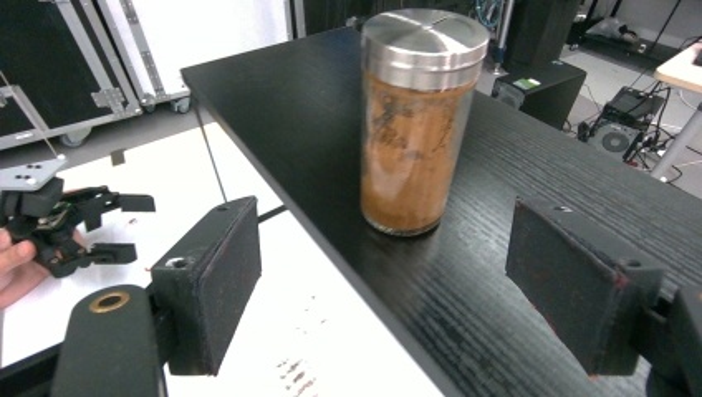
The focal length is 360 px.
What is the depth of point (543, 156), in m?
0.244
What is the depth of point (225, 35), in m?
1.833
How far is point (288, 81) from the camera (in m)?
0.326
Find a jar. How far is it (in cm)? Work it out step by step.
Pixel: (421, 119)
Opposite edges: (365, 122), (466, 122)
Span in the image = 466 - 365 = 101 px
True span ~ 4.3 cm
Distance from the camera = focal length * true span / span in the image = 360 * 4.3 / 101 = 15.3 cm
